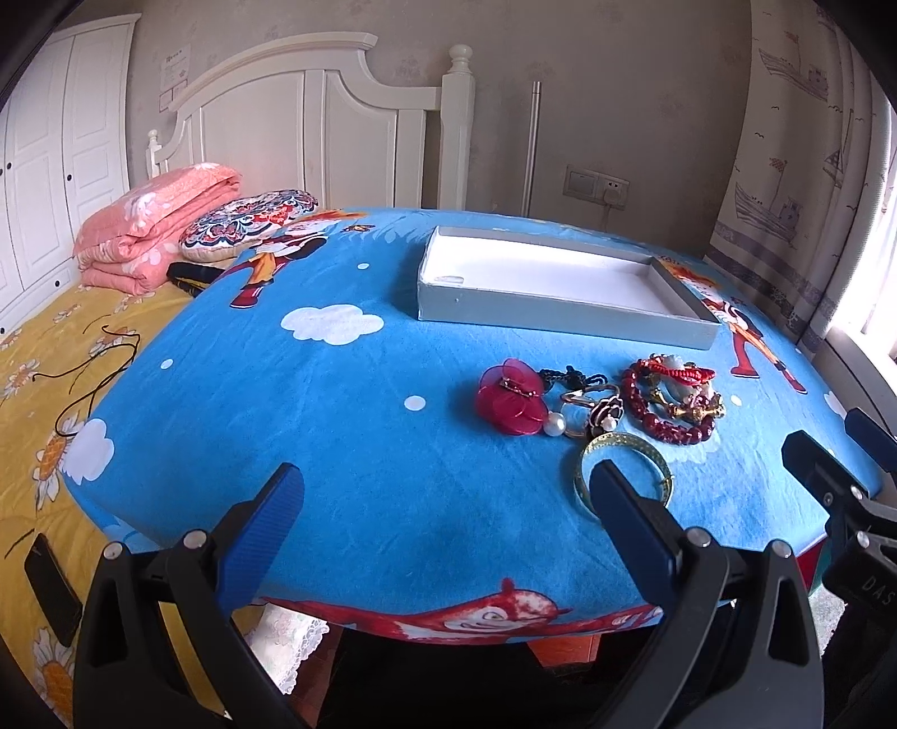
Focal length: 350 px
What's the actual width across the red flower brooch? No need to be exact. Something like 44 millimetres.
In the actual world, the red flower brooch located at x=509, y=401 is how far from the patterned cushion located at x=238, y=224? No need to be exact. Best guess: 733 millimetres.
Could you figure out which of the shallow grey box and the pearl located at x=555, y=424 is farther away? It's the shallow grey box.
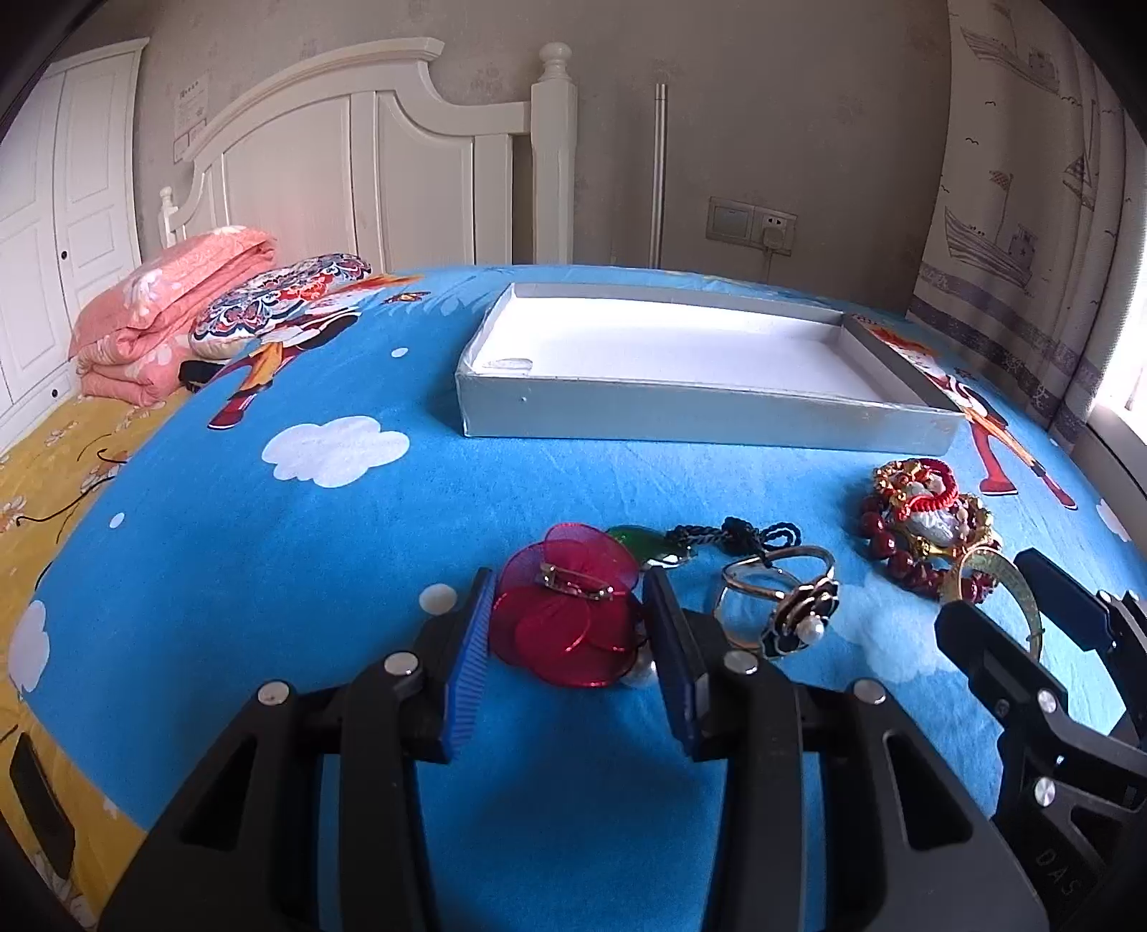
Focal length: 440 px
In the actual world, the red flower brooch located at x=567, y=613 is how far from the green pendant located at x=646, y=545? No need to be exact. Best guess: 55 millimetres.
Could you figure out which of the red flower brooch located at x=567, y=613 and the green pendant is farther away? It's the green pendant.
